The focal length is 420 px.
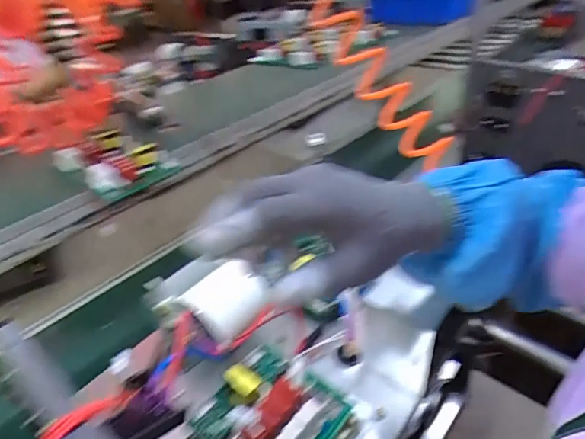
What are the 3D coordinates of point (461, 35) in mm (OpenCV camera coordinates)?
(525, -572, 1317)

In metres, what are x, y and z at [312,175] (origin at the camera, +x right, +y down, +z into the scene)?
(0.013, -0.027, 0.263)

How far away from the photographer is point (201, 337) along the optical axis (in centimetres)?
41.9

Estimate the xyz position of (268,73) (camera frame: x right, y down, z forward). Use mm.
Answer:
(-57, -348, 1010)

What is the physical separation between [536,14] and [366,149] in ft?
4.90

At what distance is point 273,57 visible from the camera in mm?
1027

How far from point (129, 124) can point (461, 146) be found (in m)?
0.67

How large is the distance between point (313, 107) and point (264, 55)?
20.7 cm

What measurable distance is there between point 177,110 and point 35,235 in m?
0.79

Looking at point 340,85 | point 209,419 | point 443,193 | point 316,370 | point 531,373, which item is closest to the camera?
point 443,193

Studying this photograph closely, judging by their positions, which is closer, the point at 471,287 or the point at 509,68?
the point at 471,287

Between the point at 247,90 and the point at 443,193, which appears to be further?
the point at 247,90

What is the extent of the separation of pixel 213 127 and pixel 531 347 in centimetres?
103.2

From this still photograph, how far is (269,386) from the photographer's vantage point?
0.43 m

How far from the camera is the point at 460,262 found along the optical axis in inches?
11.74

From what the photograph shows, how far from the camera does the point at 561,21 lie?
7.453ft

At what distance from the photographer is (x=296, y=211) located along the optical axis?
0.810 feet

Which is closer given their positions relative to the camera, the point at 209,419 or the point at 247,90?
the point at 209,419

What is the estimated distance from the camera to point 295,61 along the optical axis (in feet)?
3.27

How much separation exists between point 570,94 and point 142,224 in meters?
0.96

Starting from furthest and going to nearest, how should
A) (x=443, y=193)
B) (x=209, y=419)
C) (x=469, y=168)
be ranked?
(x=209, y=419) → (x=469, y=168) → (x=443, y=193)

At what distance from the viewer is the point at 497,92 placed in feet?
2.73

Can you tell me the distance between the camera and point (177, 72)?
1.31 m
